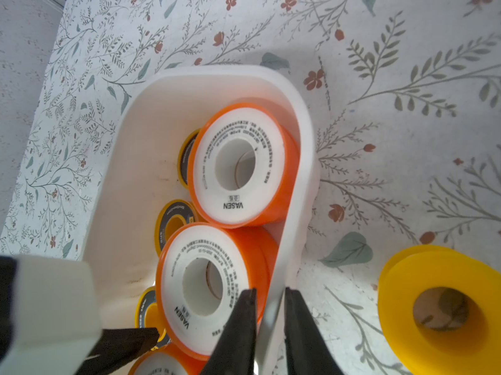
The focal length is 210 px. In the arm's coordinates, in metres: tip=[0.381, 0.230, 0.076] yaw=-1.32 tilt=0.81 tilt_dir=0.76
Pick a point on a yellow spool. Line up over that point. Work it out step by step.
Yellow spool: at (459, 311)
Going straight down, the gripper lands at: (270, 303)
Error right in the image ~ 0.080 m
Error up in the image ~ -0.008 m
Image right, in the arm's axes = (cos(yaw), sin(yaw)) = (cos(-1.32), sin(-1.32)) = (0.248, -0.969)
Image up, in the arm's axes = (-sin(yaw), cos(yaw)) = (0.969, 0.248)
Move = error right * image right + error up * image up = 0.080 * (0.248, -0.969) + (-0.008) * (0.969, 0.248) = (0.012, -0.080) m
Goal = tip + move = (0.381, 0.230) + (0.012, -0.080) = (0.393, 0.150) m
Distance to move = sqrt(0.012**2 + (-0.080)**2) = 0.081 m
Already lined up (within 0.02 m)? 0.081 >= 0.02, so no
